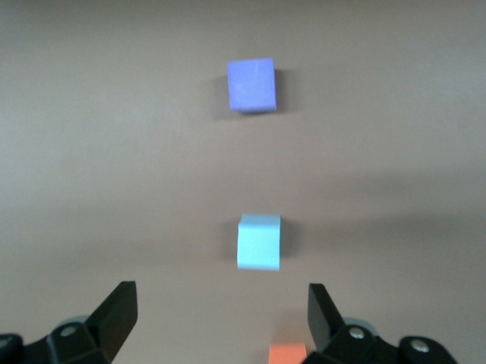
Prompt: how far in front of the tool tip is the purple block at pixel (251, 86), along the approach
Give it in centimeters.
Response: 23.9 cm

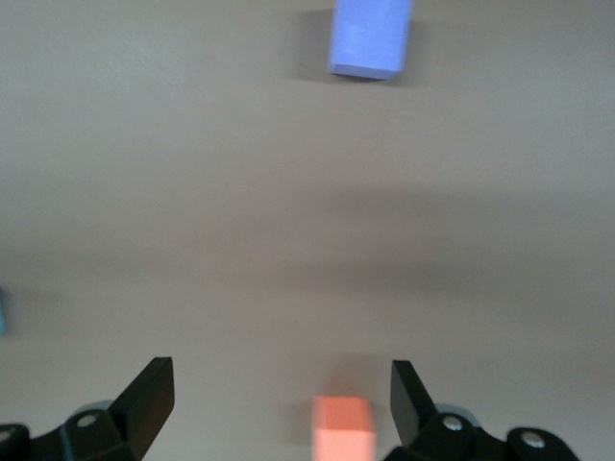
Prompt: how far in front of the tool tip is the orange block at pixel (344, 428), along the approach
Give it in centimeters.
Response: 25.0 cm

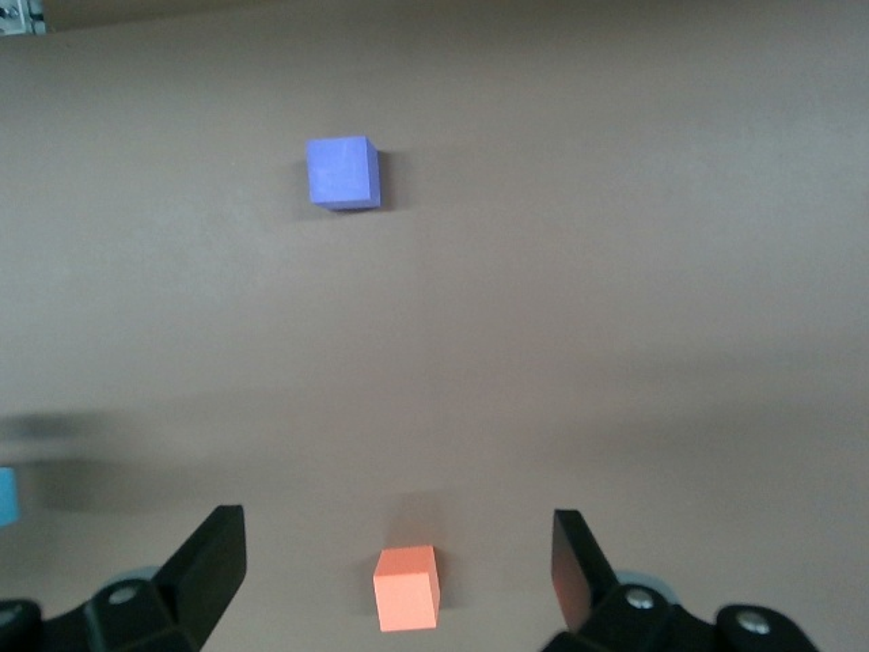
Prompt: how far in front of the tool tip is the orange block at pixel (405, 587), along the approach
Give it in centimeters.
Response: 36.4 cm

